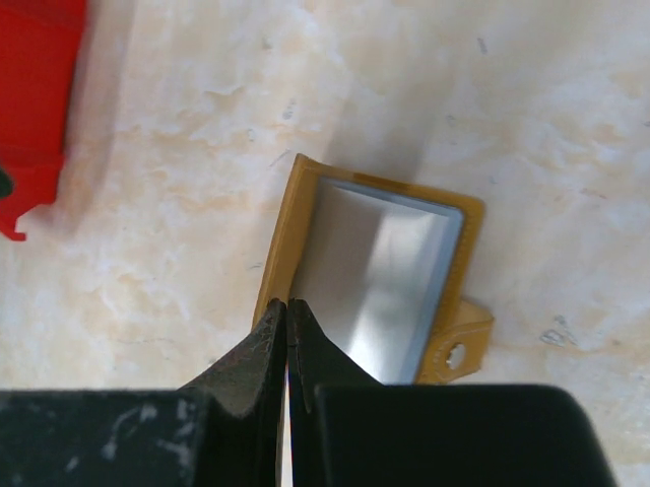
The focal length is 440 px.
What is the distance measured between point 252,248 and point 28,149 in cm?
17.0

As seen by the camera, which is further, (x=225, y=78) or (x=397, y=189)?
(x=225, y=78)

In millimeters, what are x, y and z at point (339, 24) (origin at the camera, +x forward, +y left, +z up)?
(207, -7, 103)

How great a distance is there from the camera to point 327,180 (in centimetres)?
20.2

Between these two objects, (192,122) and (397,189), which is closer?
(397,189)

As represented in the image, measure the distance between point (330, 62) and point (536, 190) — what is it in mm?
109

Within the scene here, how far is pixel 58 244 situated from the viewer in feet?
0.99

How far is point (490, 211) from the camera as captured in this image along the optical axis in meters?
0.18

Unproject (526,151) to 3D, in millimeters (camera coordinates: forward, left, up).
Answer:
(175, -78, 36)

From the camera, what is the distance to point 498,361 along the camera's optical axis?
0.18 m

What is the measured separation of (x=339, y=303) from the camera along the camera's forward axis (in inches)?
7.84

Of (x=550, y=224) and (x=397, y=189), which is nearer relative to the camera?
(x=550, y=224)

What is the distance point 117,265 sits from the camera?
0.909 ft

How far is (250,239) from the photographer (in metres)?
0.23

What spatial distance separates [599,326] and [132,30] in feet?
0.96

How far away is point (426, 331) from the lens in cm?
18.0

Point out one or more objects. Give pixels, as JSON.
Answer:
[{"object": "small tan-orange bifold wallet", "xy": [378, 273]}]

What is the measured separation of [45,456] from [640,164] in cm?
19.0
